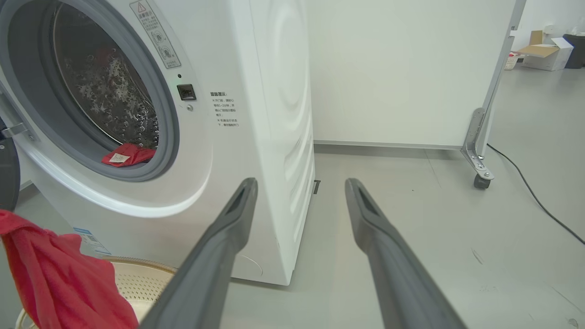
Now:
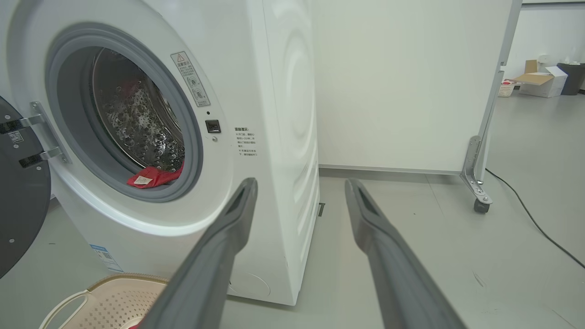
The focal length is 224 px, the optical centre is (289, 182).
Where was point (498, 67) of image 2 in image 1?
[508, 32]
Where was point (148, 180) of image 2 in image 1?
[125, 157]
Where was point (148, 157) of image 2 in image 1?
[128, 134]
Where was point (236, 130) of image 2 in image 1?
[212, 95]
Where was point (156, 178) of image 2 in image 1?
[134, 155]
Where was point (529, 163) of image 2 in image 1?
[531, 138]
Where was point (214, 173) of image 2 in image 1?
[193, 148]
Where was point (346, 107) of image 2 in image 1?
[343, 77]
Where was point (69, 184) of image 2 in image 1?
[39, 164]
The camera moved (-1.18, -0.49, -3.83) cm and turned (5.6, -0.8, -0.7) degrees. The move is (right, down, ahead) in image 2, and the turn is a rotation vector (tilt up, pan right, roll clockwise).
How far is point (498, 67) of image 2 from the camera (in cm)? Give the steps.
In image 1: (508, 32)
Lens distortion: too large to triangulate
Estimated depth ≈ 66.6 cm
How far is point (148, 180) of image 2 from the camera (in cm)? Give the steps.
In image 1: (125, 157)
Lens distortion: small
Corrected for the turn = (125, 157) rotated by (-5.6, 0.8, 0.7) degrees = (131, 177)
Shift in x = 131 - 148 = -17 px
Pixels from centre = 131 - 289 = -158 px
Depth = (focal length · move right - pixels from centre · move ahead) / shift = (224 · (-1.18) - (-158) · (-3.83)) / (-17) = (-264.32 - 605.14) / (-17) = -869.46 / (-17) = 51.1 cm
